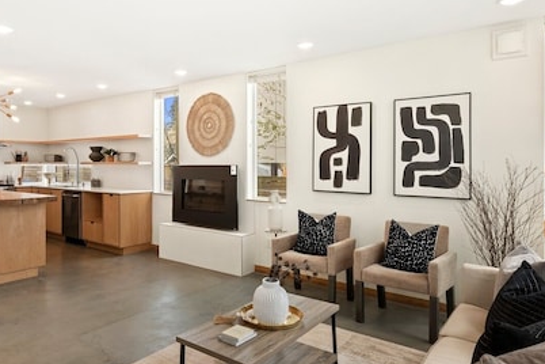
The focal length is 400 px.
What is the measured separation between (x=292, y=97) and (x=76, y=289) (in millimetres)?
3402

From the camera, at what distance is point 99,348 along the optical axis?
2.98m

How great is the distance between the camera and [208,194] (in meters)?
5.76

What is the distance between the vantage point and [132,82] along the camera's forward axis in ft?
19.2

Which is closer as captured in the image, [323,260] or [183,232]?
[323,260]

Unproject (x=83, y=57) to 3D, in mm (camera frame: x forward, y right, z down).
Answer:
(4427, -2232, -1466)

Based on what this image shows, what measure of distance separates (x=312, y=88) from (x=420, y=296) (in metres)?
2.53

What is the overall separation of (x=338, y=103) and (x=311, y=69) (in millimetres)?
555

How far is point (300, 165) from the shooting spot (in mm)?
5034

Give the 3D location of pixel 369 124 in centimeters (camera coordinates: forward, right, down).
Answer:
(455, 101, -63)

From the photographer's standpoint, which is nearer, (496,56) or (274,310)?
(274,310)

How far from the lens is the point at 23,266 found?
4.54 m

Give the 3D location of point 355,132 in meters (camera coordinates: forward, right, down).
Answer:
(4.63, 0.89, -0.55)

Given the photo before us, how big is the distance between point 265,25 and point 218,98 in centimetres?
218

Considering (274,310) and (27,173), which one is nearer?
(274,310)

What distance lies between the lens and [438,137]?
4.21 m

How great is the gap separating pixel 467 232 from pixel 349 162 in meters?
1.31

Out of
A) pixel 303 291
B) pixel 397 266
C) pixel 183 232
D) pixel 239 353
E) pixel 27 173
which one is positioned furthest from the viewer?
pixel 27 173

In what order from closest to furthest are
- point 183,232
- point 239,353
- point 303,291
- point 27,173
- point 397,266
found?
1. point 239,353
2. point 397,266
3. point 303,291
4. point 183,232
5. point 27,173

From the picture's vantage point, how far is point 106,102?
7168mm

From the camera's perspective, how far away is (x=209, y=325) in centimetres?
248

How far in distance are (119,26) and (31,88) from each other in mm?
3653

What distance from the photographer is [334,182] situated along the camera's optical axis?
4.78 meters
